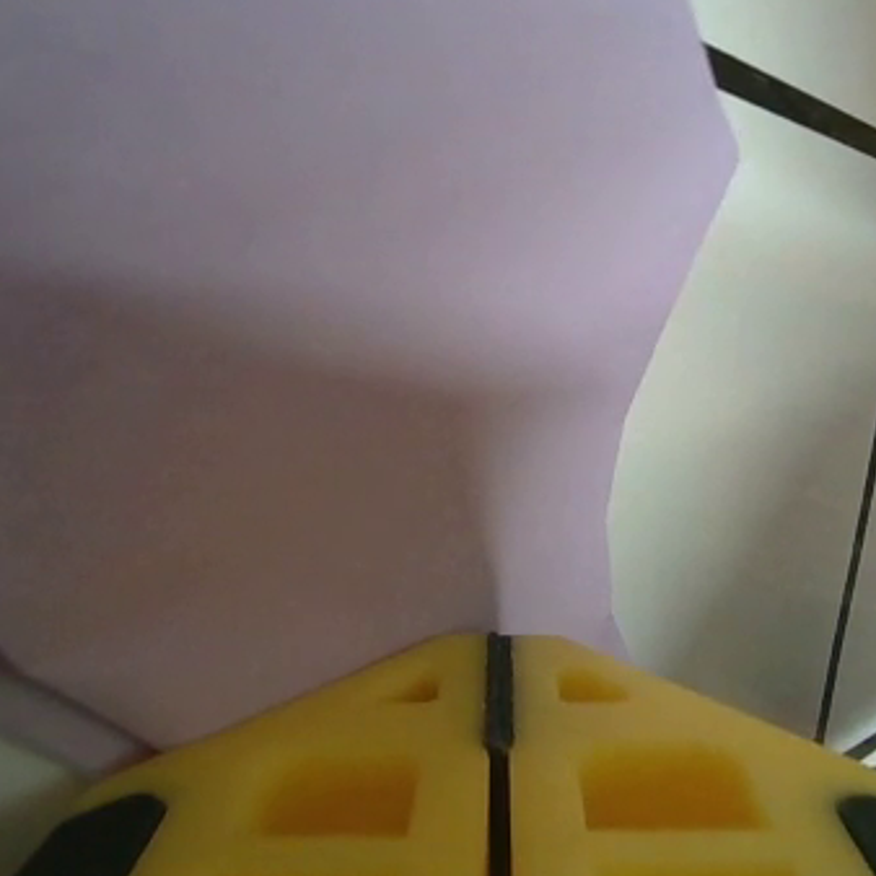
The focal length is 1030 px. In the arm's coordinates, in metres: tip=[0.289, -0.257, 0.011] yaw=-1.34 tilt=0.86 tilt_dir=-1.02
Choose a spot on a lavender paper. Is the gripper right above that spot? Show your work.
Lavender paper: pixel (180, 200)
Where the gripper would land: (468, 666)
Offset right in the picture ≈ -0.027 m
Offset up in the picture ≈ 0.046 m
Picture right, in the arm's axes = (cos(yaw), sin(yaw)) = (cos(-1.34), sin(-1.34)) = (0.229, -0.973)
Picture up, in the arm's axes = (-sin(yaw), cos(yaw)) = (0.973, 0.229)
Move = offset right * picture right + offset up * picture up = -0.027 * (0.229, -0.973) + 0.046 * (0.973, 0.229) = (0.039, 0.037) m
Target = tip + move = (0.289, -0.257) + (0.039, 0.037) = (0.328, -0.220) m
Length of the move = sqrt(0.039^2 + 0.037^2) = 0.054 m
Lined up (within 0.02 m)? 0.054 >= 0.02, so no
